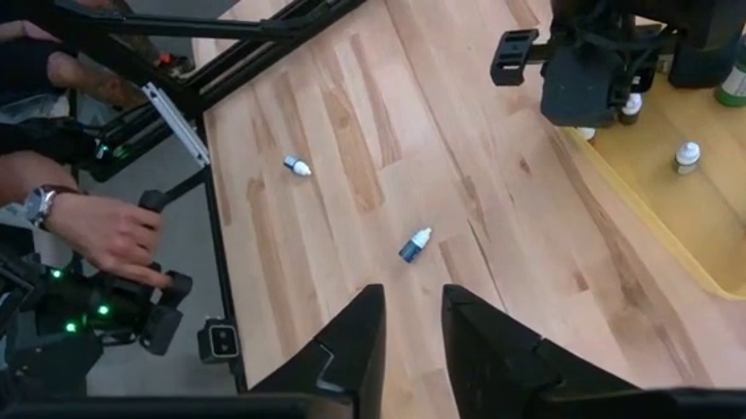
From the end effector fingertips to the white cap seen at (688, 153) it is 402 millimetres.
